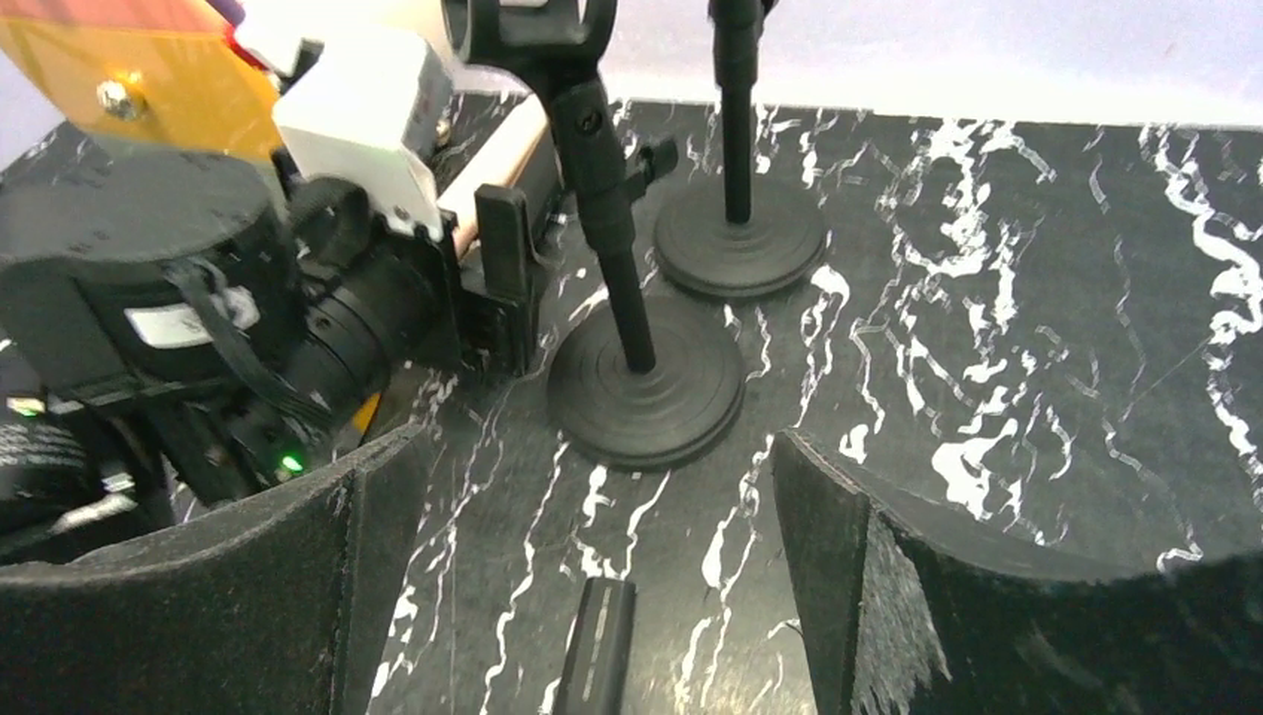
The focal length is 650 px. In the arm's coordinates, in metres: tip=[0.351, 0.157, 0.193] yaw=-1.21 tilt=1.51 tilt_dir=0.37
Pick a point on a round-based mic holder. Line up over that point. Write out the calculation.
Round-based mic holder: at (647, 386)
Going straight down, the gripper lands at: (682, 637)
Error right in the picture ~ -0.010 m
Error up in the picture ~ 0.123 m
Picture right, in the arm's axes = (cos(yaw), sin(yaw)) = (cos(-1.21), sin(-1.21)) = (0.353, -0.936)
Picture up, in the arm's axes = (-sin(yaw), cos(yaw)) = (0.936, 0.353)
Move = error right * picture right + error up * picture up = -0.010 * (0.353, -0.936) + 0.123 * (0.936, 0.353) = (0.112, 0.053) m
New position = tip + move = (0.351, 0.157) + (0.112, 0.053) = (0.463, 0.210) m
Length of the move = sqrt(0.112**2 + 0.053**2) = 0.124 m
Lined up before moving (within 0.02 m)? 0.124 >= 0.02, so no
